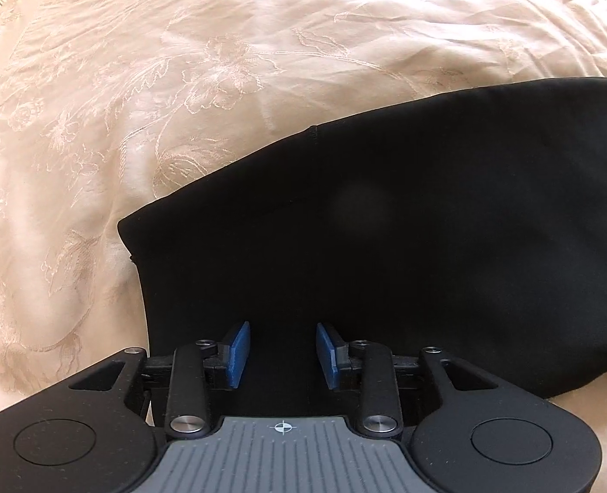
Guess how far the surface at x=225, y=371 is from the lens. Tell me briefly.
9.4 cm from the camera.
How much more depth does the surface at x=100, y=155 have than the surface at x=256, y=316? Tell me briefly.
About 4.9 cm.
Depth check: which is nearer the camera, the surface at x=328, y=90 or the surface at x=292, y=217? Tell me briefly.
The surface at x=292, y=217 is nearer the lens.
